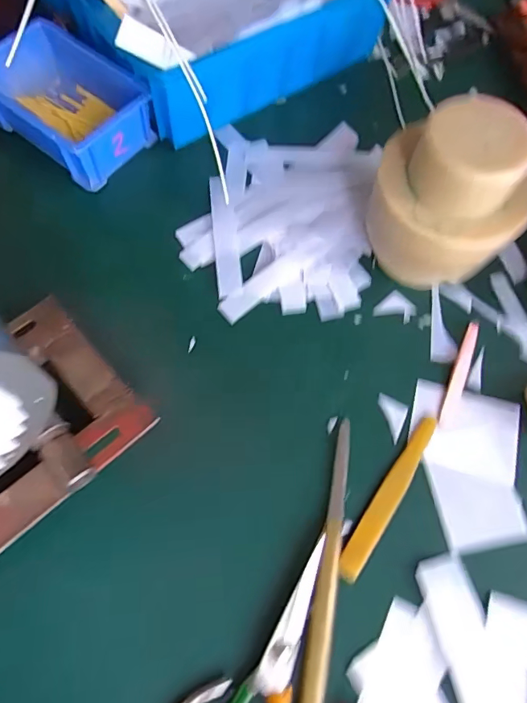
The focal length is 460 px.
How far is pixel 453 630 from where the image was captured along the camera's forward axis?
0.304 m

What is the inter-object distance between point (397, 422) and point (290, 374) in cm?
9.0

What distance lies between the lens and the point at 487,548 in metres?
0.325

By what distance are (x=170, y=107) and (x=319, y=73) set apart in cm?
17.6

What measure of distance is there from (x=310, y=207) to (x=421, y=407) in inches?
7.99

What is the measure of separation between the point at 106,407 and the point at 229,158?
0.272 metres

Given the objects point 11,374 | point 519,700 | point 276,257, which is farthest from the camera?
point 276,257

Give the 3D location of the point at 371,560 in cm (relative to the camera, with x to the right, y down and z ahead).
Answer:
(7.4, 14.4, 31.9)

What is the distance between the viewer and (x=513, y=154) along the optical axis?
29.3 cm

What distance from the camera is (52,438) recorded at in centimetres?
29.5

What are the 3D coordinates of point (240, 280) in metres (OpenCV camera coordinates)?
(-0.019, -0.061, 0.395)

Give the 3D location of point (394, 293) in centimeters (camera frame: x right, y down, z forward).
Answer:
(11.2, -5.0, 39.6)

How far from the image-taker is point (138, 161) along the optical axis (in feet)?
1.457

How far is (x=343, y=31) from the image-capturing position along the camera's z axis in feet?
1.420

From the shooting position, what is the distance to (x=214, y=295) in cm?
39.3

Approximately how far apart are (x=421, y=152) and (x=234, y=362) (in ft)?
0.663

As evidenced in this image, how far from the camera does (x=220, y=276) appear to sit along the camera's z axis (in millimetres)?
392

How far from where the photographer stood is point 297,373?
369mm

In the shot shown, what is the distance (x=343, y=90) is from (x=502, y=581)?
0.477 m

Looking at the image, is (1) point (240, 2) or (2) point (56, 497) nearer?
(2) point (56, 497)

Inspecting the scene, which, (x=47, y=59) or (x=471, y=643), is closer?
(x=471, y=643)

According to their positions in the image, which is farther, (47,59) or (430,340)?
(47,59)

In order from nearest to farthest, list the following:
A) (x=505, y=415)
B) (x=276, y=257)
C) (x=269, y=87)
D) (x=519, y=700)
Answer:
(x=519, y=700) < (x=505, y=415) < (x=276, y=257) < (x=269, y=87)
